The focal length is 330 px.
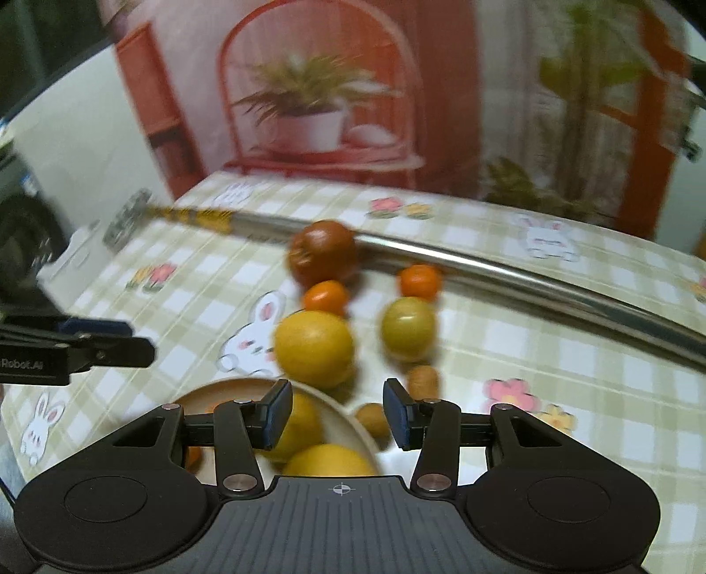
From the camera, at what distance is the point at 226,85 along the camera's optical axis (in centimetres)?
55.0

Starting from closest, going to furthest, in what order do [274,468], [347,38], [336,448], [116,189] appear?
[336,448], [274,468], [347,38], [116,189]

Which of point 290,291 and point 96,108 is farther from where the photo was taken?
point 96,108

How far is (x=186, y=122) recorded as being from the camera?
64.8 centimetres

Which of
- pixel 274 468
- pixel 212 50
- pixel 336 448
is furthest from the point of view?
pixel 212 50

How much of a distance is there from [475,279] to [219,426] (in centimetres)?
24.4

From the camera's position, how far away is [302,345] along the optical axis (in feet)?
0.713

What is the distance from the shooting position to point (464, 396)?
220 mm

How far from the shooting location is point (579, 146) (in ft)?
1.291

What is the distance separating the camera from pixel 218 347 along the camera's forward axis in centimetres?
28.8

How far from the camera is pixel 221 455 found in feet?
0.220

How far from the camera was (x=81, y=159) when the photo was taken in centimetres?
96.5

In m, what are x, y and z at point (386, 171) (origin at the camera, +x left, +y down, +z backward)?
(-0.092, -0.271, -0.605)

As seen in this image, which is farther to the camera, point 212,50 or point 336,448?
point 212,50

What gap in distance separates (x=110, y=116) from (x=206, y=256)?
1.134 metres

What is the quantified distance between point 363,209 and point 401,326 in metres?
0.223

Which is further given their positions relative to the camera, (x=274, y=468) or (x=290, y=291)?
(x=290, y=291)

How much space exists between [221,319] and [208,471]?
0.152 metres

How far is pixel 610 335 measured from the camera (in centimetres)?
21.7

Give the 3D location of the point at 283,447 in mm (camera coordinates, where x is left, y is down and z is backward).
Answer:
(34, 81, -182)

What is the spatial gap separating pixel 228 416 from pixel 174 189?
94.9 centimetres

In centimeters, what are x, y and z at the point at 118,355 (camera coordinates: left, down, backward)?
(12.9, 2.6, -16.0)

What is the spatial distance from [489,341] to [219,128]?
0.717 m
